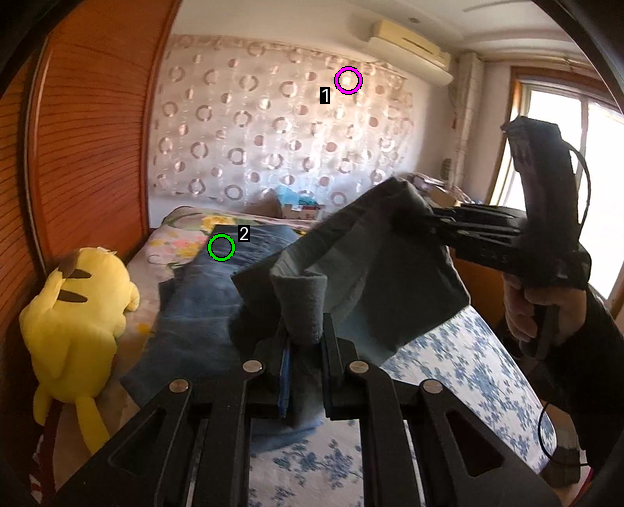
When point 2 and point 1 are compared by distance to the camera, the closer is point 2.
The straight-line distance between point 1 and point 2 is 198.1 cm.
